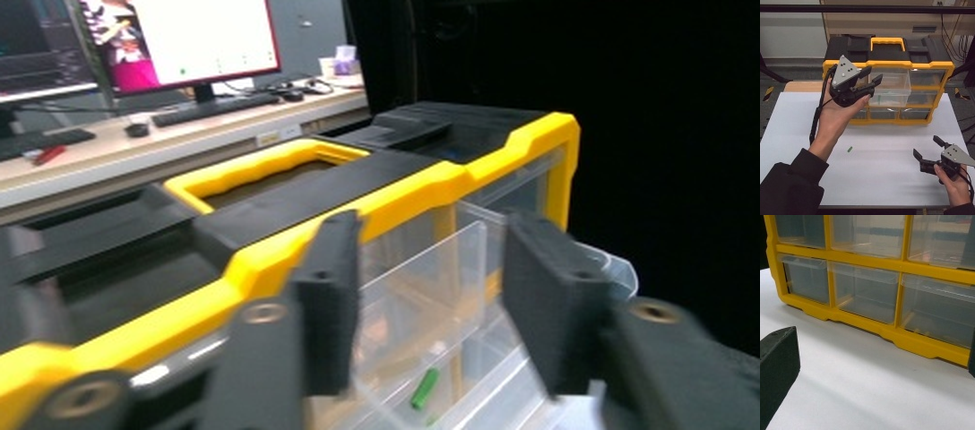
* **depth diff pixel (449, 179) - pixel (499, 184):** -1.4 inches
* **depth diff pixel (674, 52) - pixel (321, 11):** -111.2 inches
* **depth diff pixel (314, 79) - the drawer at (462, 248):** 67.8 inches
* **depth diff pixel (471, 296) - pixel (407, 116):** -4.7 inches
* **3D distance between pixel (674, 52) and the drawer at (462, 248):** 31.2 inches
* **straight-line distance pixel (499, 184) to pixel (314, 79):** 71.9 inches
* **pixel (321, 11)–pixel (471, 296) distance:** 150.7 inches
